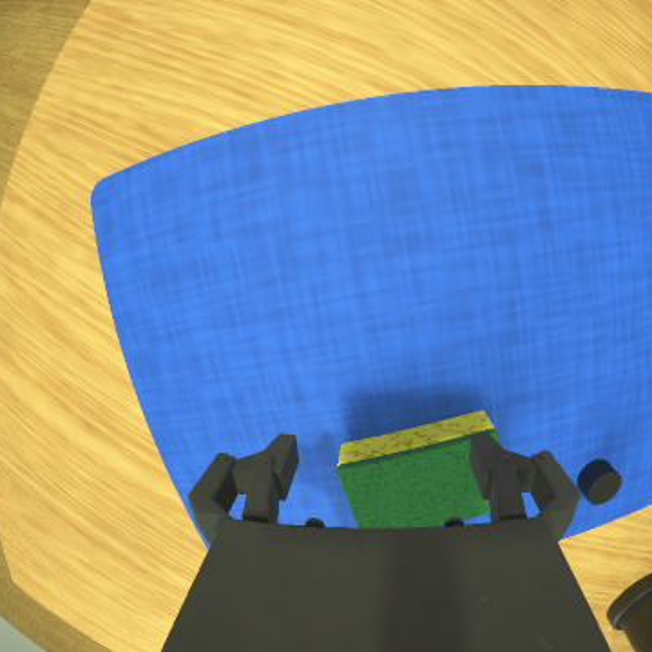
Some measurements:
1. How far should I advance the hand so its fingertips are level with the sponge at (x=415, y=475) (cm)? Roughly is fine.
5
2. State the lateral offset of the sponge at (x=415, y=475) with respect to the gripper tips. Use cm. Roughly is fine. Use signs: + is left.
-2
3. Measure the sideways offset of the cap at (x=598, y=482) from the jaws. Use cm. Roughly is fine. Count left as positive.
-15
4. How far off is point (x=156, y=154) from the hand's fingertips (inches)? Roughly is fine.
8
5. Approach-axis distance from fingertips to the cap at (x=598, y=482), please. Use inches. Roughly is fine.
3
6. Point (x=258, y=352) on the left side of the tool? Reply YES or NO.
YES
